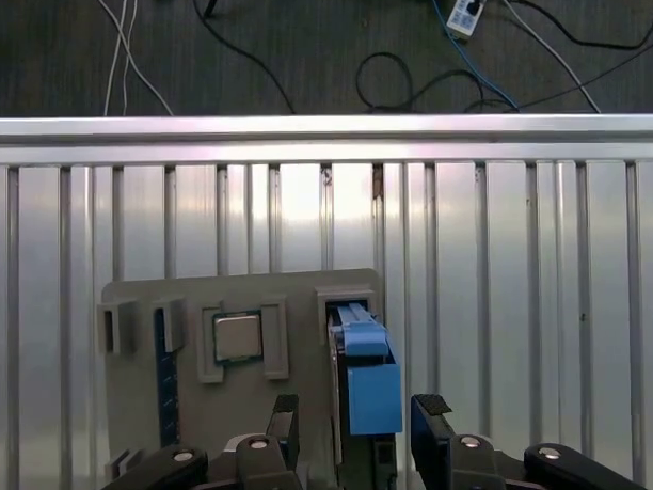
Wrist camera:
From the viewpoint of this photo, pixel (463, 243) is 32.7cm away.
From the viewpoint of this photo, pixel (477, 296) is 32.6cm away.
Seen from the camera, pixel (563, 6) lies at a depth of 119.6cm.
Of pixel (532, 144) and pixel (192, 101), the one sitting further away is pixel (192, 101).
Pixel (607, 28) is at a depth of 120.0cm.
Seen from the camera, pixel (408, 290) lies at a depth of 32.5cm.
